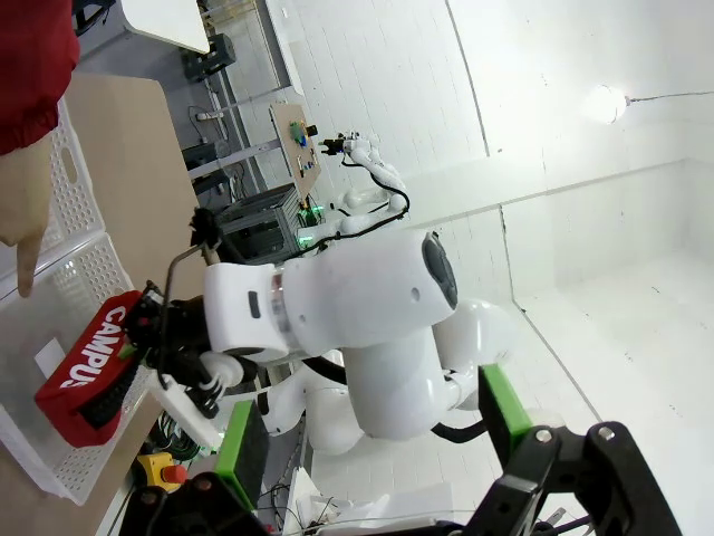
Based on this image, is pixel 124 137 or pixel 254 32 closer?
pixel 124 137

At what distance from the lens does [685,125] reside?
333.5 centimetres

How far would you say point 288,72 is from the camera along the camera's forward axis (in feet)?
9.171

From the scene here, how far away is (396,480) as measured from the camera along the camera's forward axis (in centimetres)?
286.3

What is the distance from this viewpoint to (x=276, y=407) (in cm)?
85.7

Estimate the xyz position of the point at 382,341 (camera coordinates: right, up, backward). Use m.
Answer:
(0.020, -0.055, -0.329)

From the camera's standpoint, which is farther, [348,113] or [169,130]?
[348,113]

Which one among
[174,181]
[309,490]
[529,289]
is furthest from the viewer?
[529,289]

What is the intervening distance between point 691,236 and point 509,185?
105.07 inches

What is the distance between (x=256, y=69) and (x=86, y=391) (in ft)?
12.535

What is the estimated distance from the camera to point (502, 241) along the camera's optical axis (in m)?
4.173

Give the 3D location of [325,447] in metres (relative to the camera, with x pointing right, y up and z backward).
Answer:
(-0.067, -0.362, -0.798)

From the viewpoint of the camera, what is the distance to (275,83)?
350.6cm

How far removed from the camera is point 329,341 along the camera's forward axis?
1.062ft

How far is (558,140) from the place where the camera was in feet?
11.841

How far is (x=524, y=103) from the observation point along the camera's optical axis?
136.87 inches

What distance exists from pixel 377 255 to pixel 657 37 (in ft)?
16.044

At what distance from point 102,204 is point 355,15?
3.509 meters

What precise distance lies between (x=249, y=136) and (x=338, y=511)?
3.417 m

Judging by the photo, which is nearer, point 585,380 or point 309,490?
point 309,490

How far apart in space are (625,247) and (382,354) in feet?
15.929

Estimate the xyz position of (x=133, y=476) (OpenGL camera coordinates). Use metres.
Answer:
(-0.424, -0.383, -0.621)

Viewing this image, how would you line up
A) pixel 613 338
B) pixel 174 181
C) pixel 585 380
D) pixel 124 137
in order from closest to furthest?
pixel 124 137, pixel 174 181, pixel 585 380, pixel 613 338
